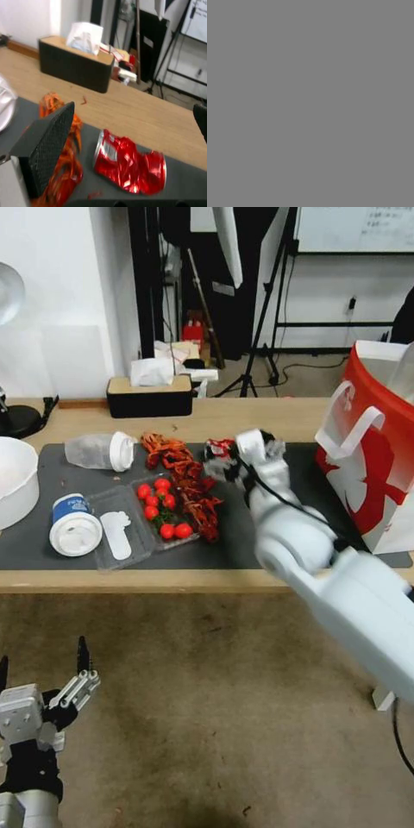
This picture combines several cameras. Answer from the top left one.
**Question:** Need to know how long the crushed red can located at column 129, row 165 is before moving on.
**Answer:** About 0.126m, I think.

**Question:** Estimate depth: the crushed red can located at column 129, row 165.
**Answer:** Estimated at 0.248m.

